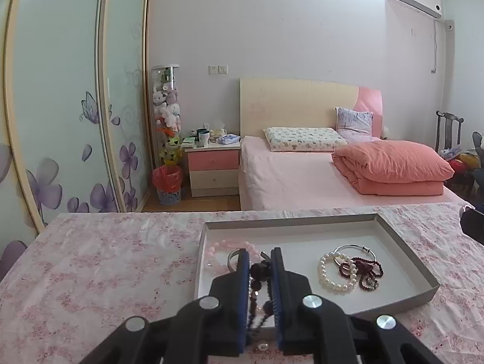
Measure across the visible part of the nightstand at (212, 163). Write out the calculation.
Physical size ≈ 45.9 cm
Endpoints: (212, 142), (214, 195)
Apparent size = sqrt((214 - 212)^2 + (195 - 142)^2) = 53 px
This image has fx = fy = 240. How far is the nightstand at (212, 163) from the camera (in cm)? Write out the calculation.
Distance from the camera = focal length * physical size / apparent size = 240 * 45.9 / 53 = 207.8 cm
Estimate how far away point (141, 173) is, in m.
1.92
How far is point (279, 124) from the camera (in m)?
2.18
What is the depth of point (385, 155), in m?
1.22
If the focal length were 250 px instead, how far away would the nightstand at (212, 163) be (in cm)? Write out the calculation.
Distance from the camera = focal length * physical size / apparent size = 250 * 45.9 / 53 = 216.5 cm
